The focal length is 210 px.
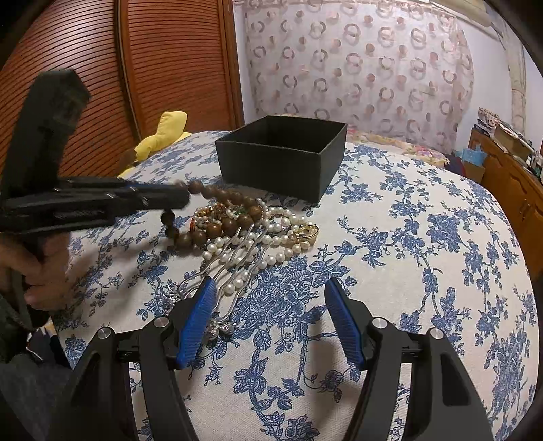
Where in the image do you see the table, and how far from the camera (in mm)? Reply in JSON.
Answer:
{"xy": [407, 271], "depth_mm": 142}

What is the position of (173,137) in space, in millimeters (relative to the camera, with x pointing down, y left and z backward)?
(-321, 340, -625)

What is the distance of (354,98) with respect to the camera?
1.606 m

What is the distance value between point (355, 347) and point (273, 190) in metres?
0.191

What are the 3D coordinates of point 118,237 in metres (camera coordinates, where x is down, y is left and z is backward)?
(0.011, 0.179, -0.200)

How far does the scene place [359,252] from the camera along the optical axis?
0.163 m

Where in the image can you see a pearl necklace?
(272, 237)

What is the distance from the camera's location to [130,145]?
736mm

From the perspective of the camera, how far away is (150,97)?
695 millimetres

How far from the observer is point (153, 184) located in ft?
0.461

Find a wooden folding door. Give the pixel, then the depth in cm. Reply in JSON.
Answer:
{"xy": [153, 68], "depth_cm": 62.5}

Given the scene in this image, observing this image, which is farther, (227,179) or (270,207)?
(227,179)

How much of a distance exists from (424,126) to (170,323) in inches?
88.74

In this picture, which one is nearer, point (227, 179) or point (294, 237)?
point (294, 237)

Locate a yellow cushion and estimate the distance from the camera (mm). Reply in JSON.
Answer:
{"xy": [163, 136], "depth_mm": 589}

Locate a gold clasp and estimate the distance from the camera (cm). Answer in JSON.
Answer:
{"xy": [307, 232], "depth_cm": 17.4}

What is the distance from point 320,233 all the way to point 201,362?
141 millimetres

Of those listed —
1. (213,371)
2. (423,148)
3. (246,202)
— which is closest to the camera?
(213,371)

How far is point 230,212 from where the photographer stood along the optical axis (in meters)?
0.187

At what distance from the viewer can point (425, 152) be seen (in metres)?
0.989

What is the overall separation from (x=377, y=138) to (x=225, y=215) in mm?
1327

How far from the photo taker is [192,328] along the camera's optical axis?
0.250ft
